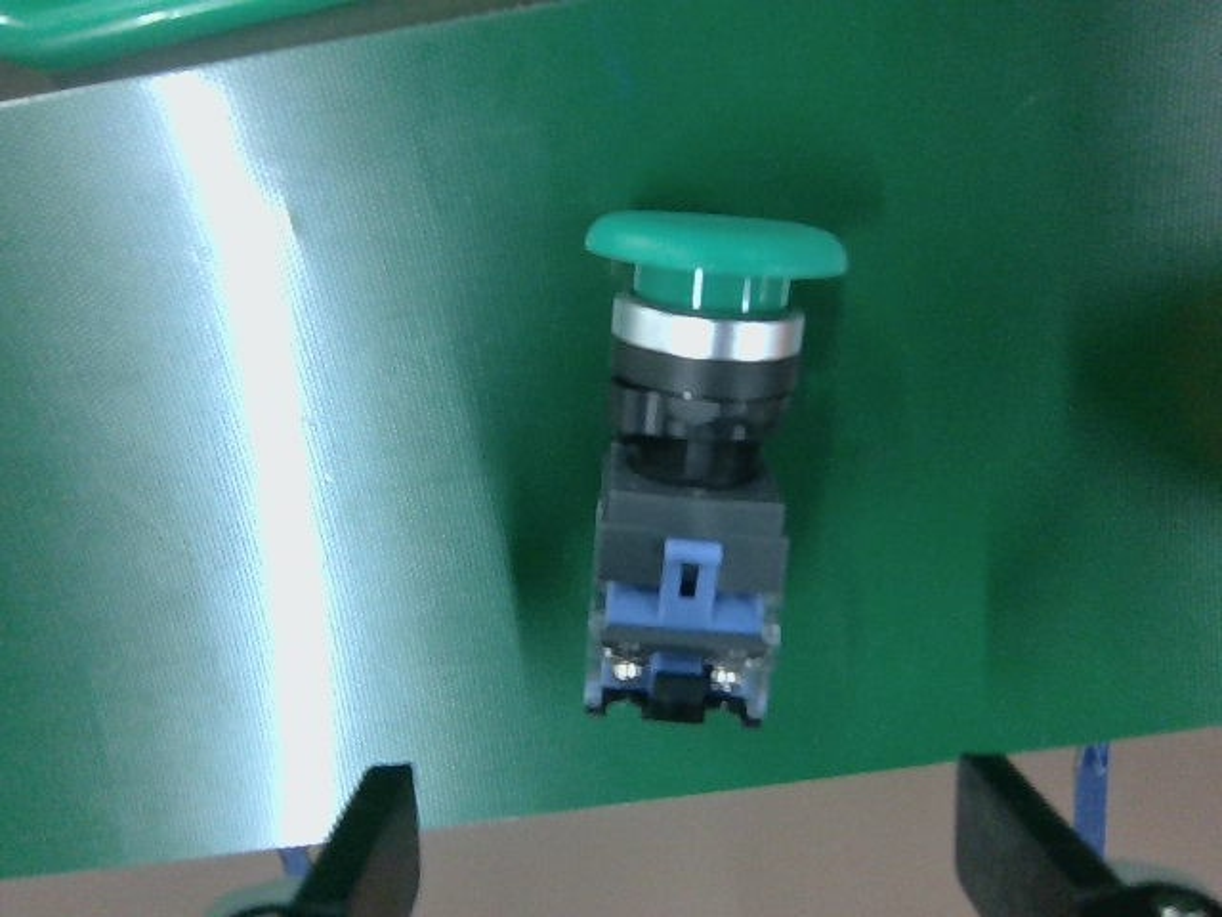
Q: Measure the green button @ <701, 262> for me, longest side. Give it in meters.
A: 0.037m
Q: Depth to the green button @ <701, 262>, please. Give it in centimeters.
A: 12.9cm
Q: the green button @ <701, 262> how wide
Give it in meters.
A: 0.015m
